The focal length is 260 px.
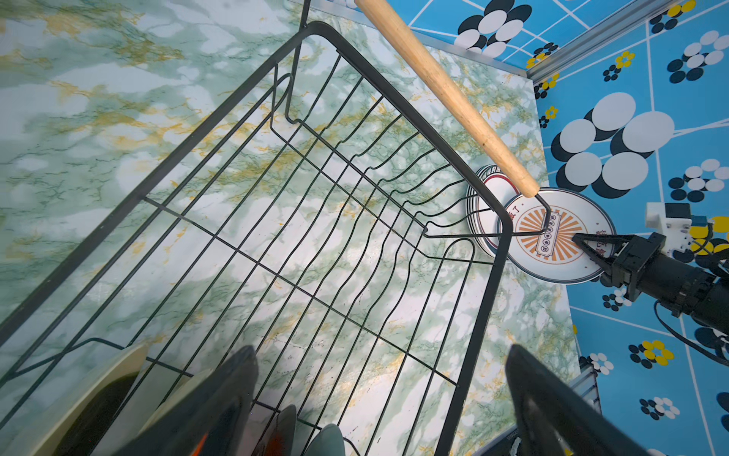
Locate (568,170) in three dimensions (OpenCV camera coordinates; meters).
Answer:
(0.490, -0.099, 0.668)

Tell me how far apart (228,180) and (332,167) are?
0.439 feet

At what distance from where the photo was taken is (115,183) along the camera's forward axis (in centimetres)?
26.2

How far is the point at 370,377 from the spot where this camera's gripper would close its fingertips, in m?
0.318

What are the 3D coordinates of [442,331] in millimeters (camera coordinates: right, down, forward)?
(106, 191, 435)

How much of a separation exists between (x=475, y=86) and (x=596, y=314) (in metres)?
0.597

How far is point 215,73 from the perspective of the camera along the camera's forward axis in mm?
319

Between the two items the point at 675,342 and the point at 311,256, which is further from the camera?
the point at 675,342

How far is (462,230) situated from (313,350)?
32.1 cm

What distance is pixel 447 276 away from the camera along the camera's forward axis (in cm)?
45.6

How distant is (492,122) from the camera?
57.3 cm

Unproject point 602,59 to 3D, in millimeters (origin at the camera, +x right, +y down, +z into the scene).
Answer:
(517, -331, 594)

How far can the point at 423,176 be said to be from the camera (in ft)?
1.497

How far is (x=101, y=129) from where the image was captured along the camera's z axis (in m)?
0.263

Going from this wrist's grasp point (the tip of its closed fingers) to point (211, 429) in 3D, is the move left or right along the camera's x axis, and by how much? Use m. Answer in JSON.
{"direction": "left", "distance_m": 0.045}

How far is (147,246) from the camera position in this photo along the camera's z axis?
26.8 centimetres

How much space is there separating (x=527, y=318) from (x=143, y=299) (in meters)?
0.637

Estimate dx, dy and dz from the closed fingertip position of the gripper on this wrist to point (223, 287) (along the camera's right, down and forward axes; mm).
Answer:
(-181, 31, 199)

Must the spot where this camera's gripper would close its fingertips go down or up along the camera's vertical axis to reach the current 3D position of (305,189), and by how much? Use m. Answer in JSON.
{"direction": "up", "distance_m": 0.081}

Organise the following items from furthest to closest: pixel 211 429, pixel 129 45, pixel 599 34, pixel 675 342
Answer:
pixel 599 34
pixel 675 342
pixel 129 45
pixel 211 429

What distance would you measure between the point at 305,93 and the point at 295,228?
0.605 ft

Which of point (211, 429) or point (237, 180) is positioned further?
point (237, 180)

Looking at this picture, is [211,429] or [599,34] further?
[599,34]

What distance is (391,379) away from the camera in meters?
0.378

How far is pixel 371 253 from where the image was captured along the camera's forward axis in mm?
384

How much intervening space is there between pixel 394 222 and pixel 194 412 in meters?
0.350

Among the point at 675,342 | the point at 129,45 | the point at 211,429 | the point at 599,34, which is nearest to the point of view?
the point at 211,429
